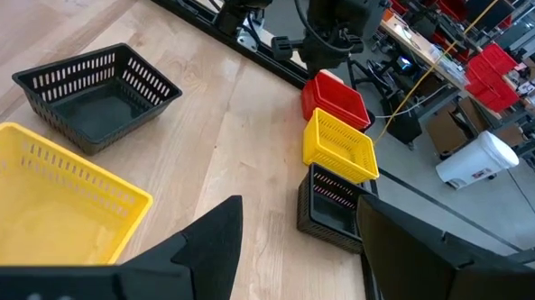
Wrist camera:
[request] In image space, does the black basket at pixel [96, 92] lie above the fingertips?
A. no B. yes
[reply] B
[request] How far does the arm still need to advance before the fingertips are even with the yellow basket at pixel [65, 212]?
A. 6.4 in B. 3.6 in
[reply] A
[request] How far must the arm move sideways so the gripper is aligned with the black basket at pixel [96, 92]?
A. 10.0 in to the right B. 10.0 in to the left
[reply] B
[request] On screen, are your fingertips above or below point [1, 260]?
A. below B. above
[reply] B
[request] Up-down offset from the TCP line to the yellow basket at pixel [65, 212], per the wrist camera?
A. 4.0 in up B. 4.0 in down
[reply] B
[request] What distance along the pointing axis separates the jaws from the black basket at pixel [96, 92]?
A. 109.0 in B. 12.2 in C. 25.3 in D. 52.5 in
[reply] B
